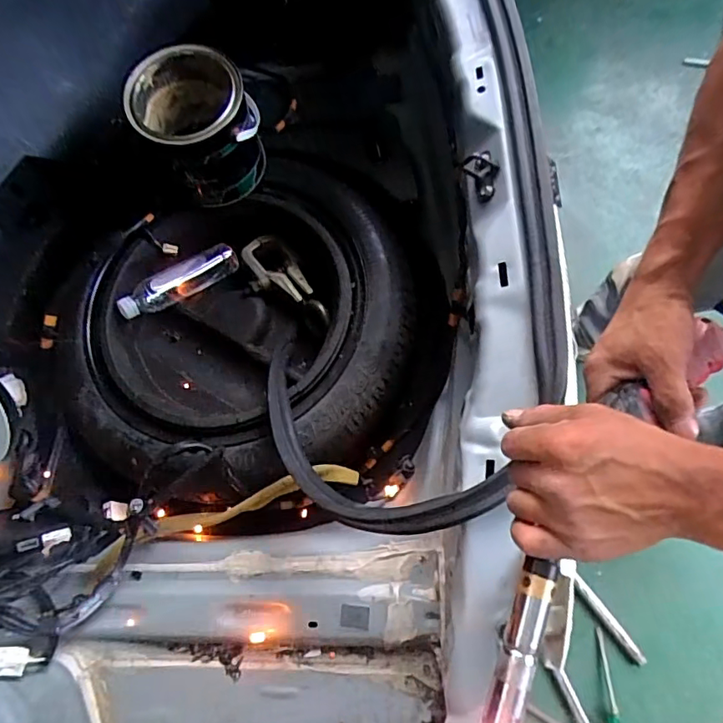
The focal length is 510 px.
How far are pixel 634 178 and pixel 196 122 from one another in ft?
3.62

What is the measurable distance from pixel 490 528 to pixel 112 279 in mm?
714

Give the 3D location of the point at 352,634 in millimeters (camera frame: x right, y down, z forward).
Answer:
(-11, 332, 621)

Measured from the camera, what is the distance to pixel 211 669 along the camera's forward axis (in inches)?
25.49

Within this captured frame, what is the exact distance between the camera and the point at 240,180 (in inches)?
33.09

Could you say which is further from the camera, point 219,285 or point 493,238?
point 219,285

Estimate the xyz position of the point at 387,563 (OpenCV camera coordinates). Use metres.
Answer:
(0.034, 0.261, 0.660)

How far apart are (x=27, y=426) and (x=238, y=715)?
0.59 meters

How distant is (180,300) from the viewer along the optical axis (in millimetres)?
883

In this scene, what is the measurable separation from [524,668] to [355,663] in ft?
1.23

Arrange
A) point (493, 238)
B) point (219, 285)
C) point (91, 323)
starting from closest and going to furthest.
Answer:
point (493, 238), point (91, 323), point (219, 285)

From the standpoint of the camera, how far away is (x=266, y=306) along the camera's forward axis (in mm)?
854

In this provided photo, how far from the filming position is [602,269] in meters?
1.28

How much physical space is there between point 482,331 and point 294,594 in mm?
409

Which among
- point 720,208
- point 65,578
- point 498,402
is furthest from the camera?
point 65,578

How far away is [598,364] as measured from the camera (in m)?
0.40

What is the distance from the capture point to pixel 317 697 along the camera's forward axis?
0.62 metres

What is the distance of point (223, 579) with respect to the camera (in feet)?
2.23

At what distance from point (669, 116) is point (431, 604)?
4.654 feet

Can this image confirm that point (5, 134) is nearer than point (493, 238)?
No

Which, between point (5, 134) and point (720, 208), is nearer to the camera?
point (720, 208)

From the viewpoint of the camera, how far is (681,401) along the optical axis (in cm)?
36.3

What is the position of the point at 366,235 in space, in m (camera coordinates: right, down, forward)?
(0.008, -0.197, 0.794)
